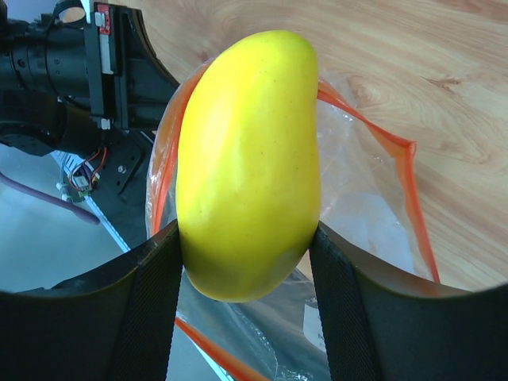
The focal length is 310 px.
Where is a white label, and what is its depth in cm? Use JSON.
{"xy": [313, 329], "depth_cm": 26.9}
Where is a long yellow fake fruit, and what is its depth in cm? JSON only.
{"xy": [249, 188], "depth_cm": 10.3}
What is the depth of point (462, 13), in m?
0.247
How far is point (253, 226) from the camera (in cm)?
10.6
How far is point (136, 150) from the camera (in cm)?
39.9
